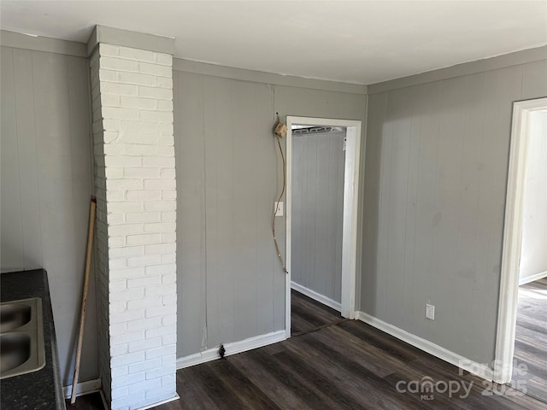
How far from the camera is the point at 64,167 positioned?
2.40m

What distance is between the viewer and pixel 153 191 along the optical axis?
2.30 metres

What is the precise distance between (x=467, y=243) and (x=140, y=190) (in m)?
2.29

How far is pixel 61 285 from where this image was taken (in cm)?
245

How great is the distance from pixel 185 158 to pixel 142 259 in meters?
0.81

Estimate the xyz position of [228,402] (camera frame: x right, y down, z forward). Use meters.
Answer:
(-0.29, 1.27, 2.53)

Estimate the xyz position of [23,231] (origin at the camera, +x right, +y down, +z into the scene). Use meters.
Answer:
(-1.48, 0.16, 2.32)

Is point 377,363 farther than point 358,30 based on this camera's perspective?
Yes

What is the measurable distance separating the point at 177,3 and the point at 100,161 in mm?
1001

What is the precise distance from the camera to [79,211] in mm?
2459

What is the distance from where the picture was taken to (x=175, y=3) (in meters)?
1.79

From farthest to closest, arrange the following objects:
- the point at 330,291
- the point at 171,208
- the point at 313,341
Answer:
the point at 330,291 > the point at 313,341 > the point at 171,208

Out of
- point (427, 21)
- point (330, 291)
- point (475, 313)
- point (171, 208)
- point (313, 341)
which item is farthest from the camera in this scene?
point (330, 291)

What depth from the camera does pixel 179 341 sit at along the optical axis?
290 centimetres

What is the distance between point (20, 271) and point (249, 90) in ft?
6.41

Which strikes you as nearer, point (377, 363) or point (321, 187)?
point (377, 363)

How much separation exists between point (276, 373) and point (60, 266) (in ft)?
5.41

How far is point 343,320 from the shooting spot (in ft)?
12.5

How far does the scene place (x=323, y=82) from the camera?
3.35 meters

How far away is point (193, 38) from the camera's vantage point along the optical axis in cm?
229

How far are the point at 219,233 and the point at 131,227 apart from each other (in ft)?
2.76

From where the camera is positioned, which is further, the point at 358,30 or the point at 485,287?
the point at 485,287

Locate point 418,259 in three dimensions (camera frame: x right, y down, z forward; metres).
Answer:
(1.19, 0.45, 3.22)
